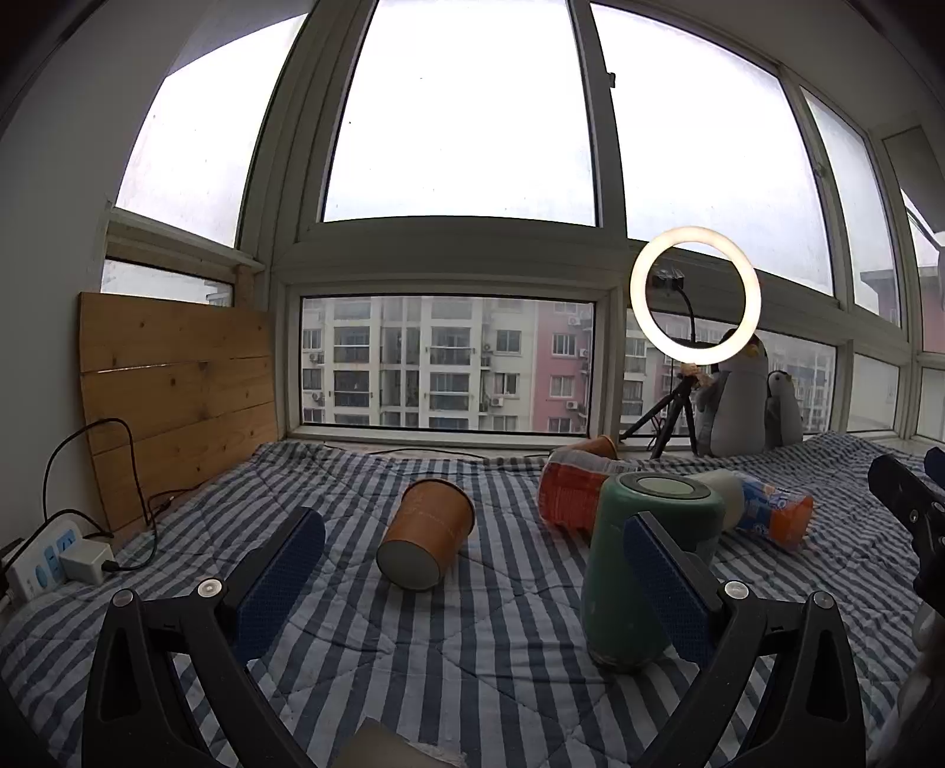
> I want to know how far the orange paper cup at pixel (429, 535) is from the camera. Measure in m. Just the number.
0.26
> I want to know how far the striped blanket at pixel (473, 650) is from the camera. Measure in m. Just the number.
0.20
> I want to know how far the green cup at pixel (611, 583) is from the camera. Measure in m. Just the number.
0.17
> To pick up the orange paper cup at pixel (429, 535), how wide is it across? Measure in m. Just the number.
0.06
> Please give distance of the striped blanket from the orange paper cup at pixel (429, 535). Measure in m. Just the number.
0.10
